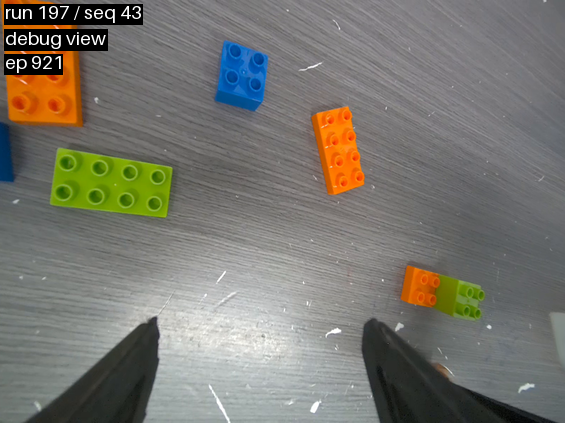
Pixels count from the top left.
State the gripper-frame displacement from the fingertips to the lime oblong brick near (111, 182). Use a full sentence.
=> For the tool tip to get to the lime oblong brick near (111, 182), move it 8.9 cm left, 3.4 cm up and 7.2 cm forward.
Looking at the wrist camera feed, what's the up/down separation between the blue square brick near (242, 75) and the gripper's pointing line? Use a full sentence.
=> The up/down move of the end effector in its own frame that lines it up with the blue square brick near (242, 75) is 8.9 cm up.
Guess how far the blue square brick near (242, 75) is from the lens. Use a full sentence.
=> In this image, the depth of the blue square brick near (242, 75) is roughly 15.9 cm.
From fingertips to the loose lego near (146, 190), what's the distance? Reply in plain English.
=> Distance from the fingertips to the loose lego near (146, 190): 10.7 cm.
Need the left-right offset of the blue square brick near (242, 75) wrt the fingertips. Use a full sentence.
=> Laterally, the blue square brick near (242, 75) lies away from the gripper tips by 0.9 cm left.
